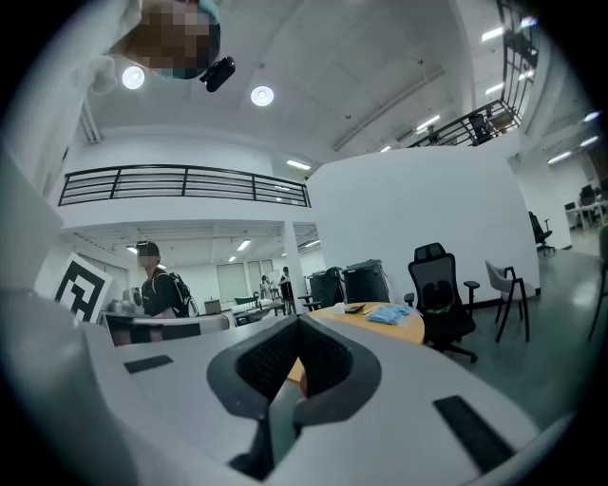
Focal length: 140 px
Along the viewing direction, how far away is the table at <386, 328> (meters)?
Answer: around 0.638 meters
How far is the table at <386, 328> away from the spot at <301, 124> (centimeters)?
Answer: around 578.7 centimeters
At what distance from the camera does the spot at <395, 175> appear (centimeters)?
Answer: around 211.7 centimeters
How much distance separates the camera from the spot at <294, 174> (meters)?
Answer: around 5.613 meters
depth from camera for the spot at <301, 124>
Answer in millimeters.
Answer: around 4172 millimeters
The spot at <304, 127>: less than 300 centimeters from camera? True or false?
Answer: false
